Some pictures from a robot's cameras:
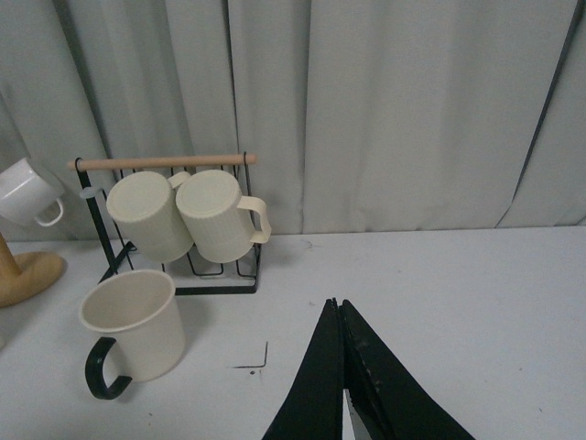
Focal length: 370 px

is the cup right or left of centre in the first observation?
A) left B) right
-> A
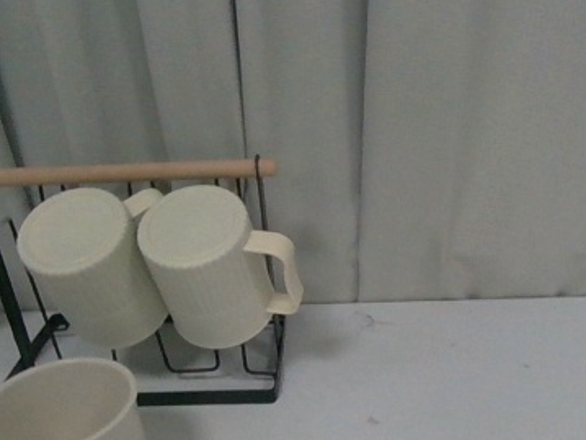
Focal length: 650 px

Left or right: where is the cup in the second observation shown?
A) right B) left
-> B
